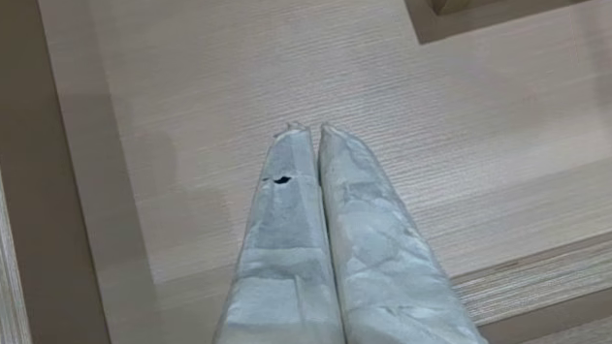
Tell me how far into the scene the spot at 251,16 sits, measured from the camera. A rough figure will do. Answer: I'd say 16 inches.
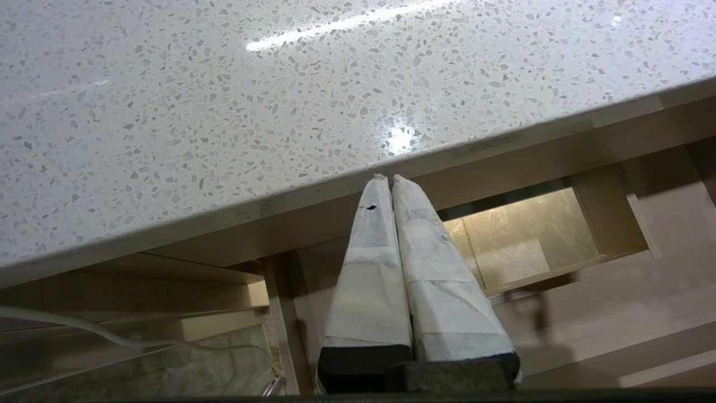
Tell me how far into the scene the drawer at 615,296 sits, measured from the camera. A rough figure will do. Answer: I'd say 29 inches.
